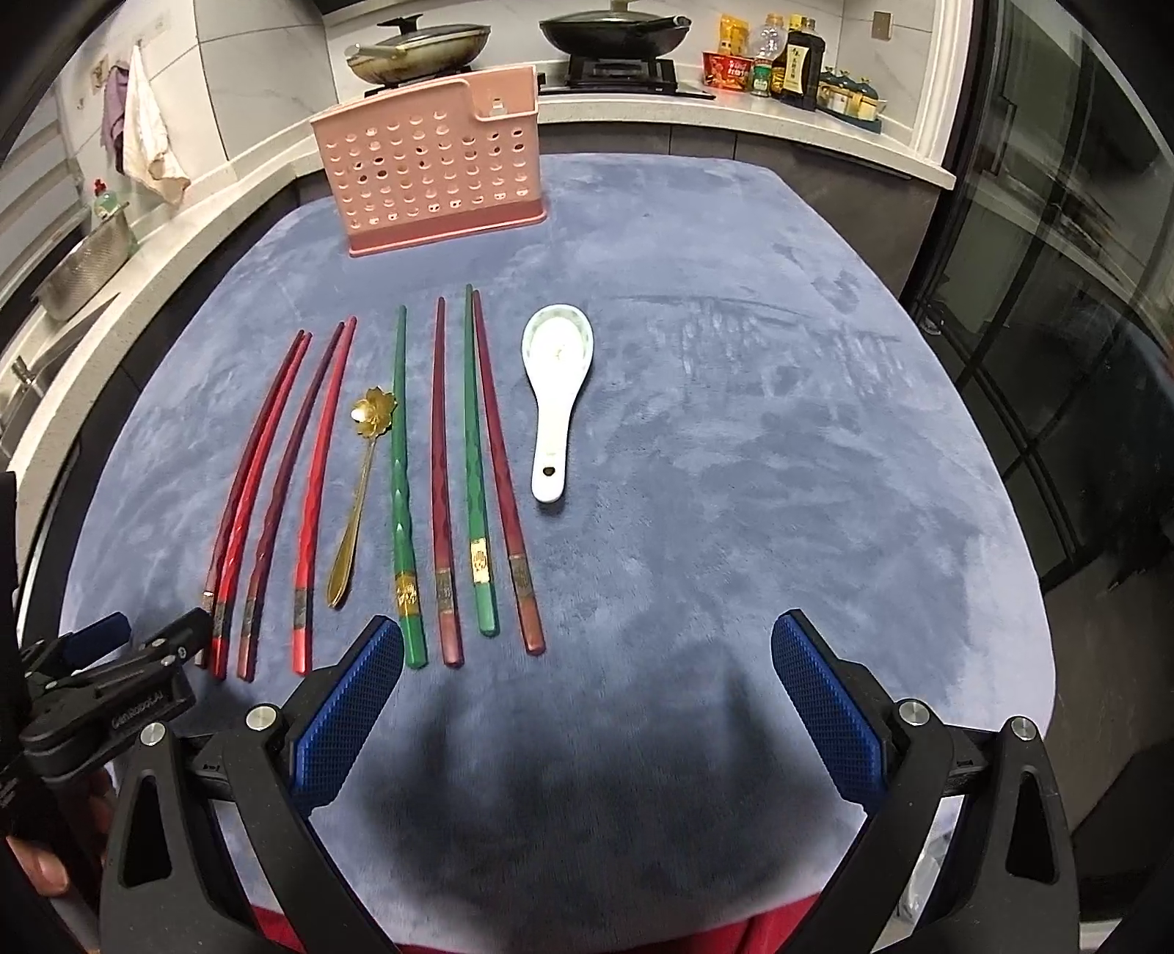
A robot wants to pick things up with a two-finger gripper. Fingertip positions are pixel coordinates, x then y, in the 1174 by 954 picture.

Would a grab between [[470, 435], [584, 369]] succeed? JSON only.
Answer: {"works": false, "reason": "finger_hits_object"}

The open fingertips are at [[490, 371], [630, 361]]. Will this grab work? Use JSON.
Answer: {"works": true}

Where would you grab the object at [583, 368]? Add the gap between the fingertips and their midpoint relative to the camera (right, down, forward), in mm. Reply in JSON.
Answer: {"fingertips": [[495, 400], [629, 380]], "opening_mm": 70, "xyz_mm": [-14, -53, 227]}

